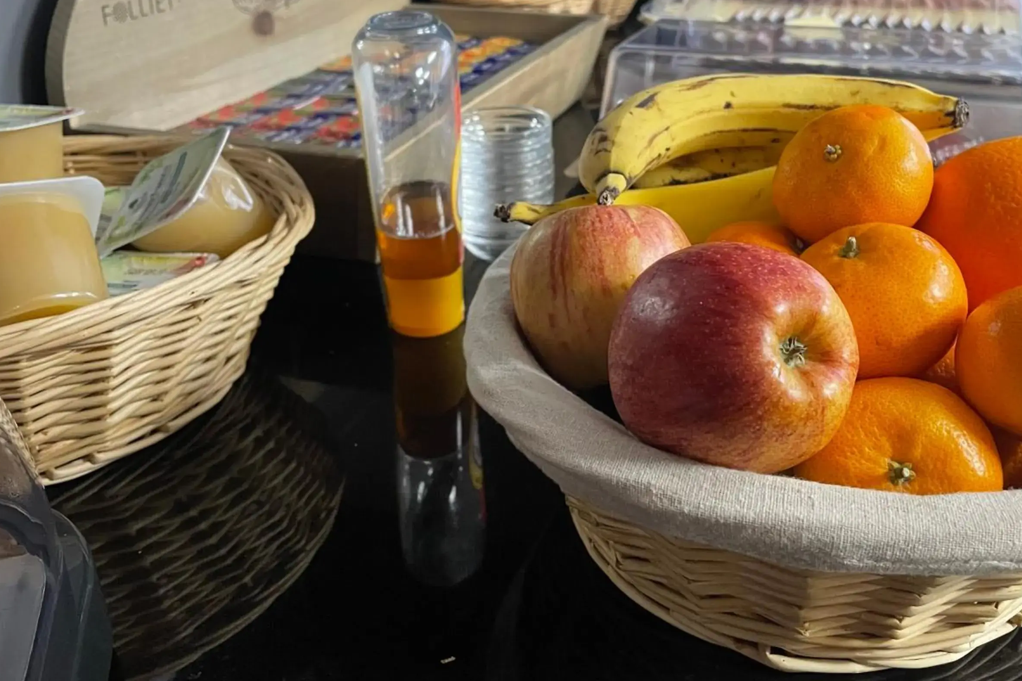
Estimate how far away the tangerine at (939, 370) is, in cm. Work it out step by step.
Endpoints: (953, 342), (953, 392)
Actual size ~ 2.5 cm
Size in the image = 392 - 342 = 50 px
Focal length ~ 970 px
Distance = focal length * actual size / size in the image = 970 * 2.5 / 50 = 48.5 cm
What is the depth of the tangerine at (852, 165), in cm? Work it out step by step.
Endpoints: (773, 176), (933, 175)
Actual size ~ 8.7 cm
Size in the image = sqrt((933 - 773)**2 + (176 - 175)**2) = 160 px
Distance = focal length * actual size / size in the image = 970 * 8.7 / 160 = 52.7 cm
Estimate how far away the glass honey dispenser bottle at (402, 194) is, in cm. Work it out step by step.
Endpoints: (399, 9), (434, 337)
Actual size ~ 24.3 cm
Size in the image = sqrt((434 - 399)**2 + (337 - 9)**2) = 330 px
Distance = focal length * actual size / size in the image = 970 * 24.3 / 330 = 71.4 cm
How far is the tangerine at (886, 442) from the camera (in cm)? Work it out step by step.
Endpoints: (801, 463), (1002, 488)
Actual size ~ 8.5 cm
Size in the image = sqrt((1002 - 801)**2 + (488 - 463)**2) = 203 px
Distance = focal length * actual size / size in the image = 970 * 8.5 / 203 = 40.6 cm
